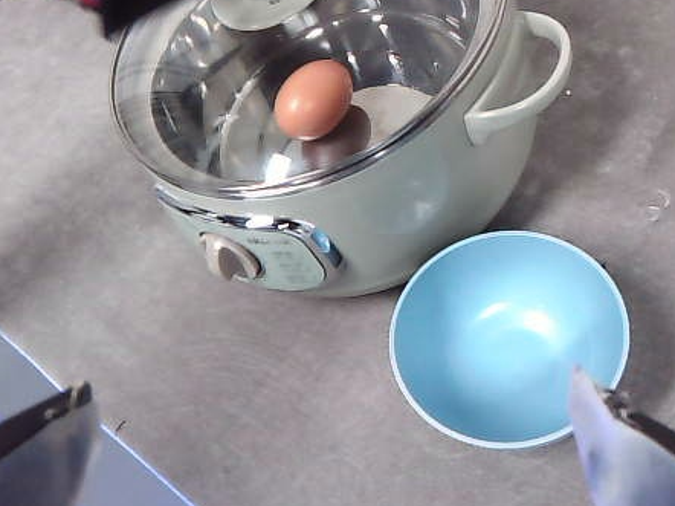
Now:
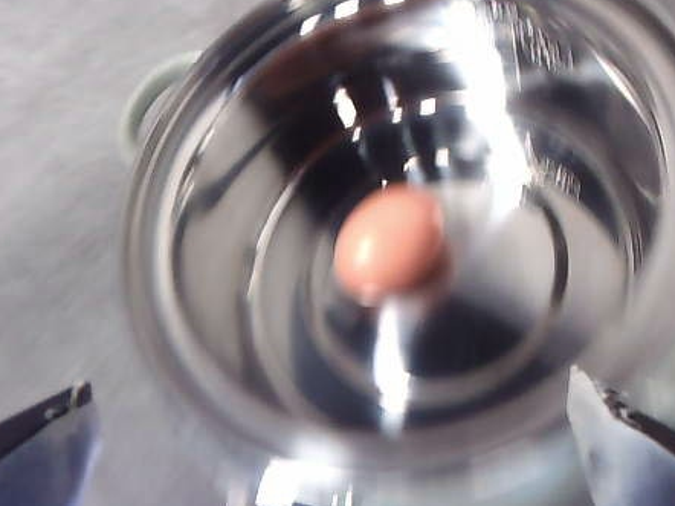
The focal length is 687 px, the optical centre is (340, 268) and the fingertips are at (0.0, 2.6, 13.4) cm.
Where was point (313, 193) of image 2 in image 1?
[266, 86]
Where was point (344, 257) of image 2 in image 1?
[285, 107]
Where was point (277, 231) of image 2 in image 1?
[241, 111]
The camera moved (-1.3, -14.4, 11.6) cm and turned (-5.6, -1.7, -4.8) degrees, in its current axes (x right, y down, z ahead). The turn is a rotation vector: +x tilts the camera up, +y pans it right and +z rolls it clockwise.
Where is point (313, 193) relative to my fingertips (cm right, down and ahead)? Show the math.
Match in image 1: (266, 86)
Lens distortion: small
Corrected for the turn = (266, 86) rotated by (5.6, 1.7, 4.8) degrees = (303, 8)
Shift in y = 8 - 193 = -185 px
Pixels from centre = 8 - 268 = -260 px
Depth = (focal length * move down - pixels from centre * move ahead) / shift = (687 * (-14.4) - (-260) * 11.6) / (-185) = (-9892.8 - (-3016)) / (-185) = -6876.8 / (-185) = 37.2 cm
Right of the camera = (x - centre x) * depth / focal length = (313 - 340) * 37.2 / 687 = -1.5 cm
Down from the camera = (y - centre y) * depth / focal length = (193 - 268) * 37.2 / 687 = -4.1 cm
Offset = (right, down, depth) - fingertips = (-1.5, -4.1, 37.2) - (0.0, 2.6, 13.4) = (-1.5, -6.7, 23.8) cm
Between the fingers? no
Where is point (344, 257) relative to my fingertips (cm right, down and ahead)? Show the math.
Match in image 1: (285, 107)
Lens distortion: small
Corrected for the turn = (285, 107) rotated by (5.6, 1.7, 4.8) degrees = (321, 31)
Shift in y = 31 - 257 = -226 px
Pixels from centre = 31 - 268 = -237 px
Depth = (focal length * move down - pixels from centre * move ahead) / shift = (687 * (-14.4) - (-237) * 11.6) / (-226) = (-9892.8 - (-2749.2)) / (-226) = -7143.6 / (-226) = 31.6 cm
Right of the camera = (x - centre x) * depth / focal length = (344 - 340) * 31.6 / 687 = 0.2 cm
Down from the camera = (y - centre y) * depth / focal length = (257 - 268) * 31.6 / 687 = -0.5 cm
Offset = (right, down, depth) - fingertips = (0.2, -0.5, 31.6) - (0.0, 2.6, 13.4) = (0.2, -3.1, 18.2) cm
Between the fingers? no
